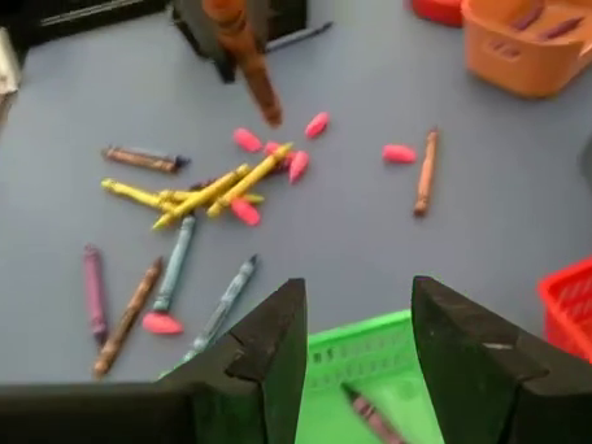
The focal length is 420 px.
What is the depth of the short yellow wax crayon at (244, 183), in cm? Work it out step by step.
True size ≈ 9.2 cm
Endpoints: (208, 214), (291, 144)
Size in the image = sqrt((291 - 208)^2 + (214 - 144)^2) = 109 px
Distance = focal length * true size / size in the image = 420 * 9.2 / 109 = 35.4 cm
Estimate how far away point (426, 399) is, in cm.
23.4
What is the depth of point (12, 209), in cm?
38.8
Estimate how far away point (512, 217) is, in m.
0.294
